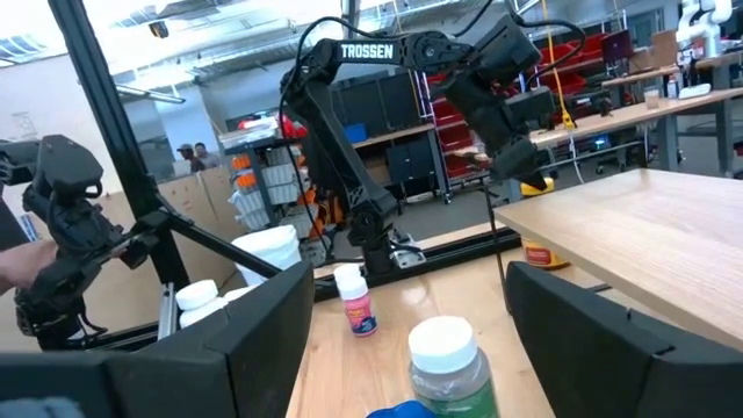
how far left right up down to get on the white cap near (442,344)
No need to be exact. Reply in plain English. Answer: The horizontal and vertical correction to target the white cap near (442,344) is 0.04 metres right and 0.13 metres down.
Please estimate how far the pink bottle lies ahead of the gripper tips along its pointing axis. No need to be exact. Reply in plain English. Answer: Along the gripper's pointing direction, the pink bottle lies ahead of the fingertips by 0.37 metres.
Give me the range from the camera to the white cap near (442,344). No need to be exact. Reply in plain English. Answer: The white cap near (442,344) sits 0.27 metres from the camera.
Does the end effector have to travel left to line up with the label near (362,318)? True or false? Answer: true
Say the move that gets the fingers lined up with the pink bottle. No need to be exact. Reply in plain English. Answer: Pointing the fingers straight at the pink bottle calls for a shift of 0.04 metres left and 0.22 metres down.
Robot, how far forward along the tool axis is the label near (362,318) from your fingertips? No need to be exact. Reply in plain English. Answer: The forward distance from the fingertips along the gripper's pointing direction to the label near (362,318) is 0.34 metres.
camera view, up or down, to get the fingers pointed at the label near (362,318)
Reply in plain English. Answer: In image space, the end effector points at the label near (362,318) after moving down.
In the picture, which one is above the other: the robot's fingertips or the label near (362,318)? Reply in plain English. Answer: The robot's fingertips appear above the label near (362,318) in the picture.
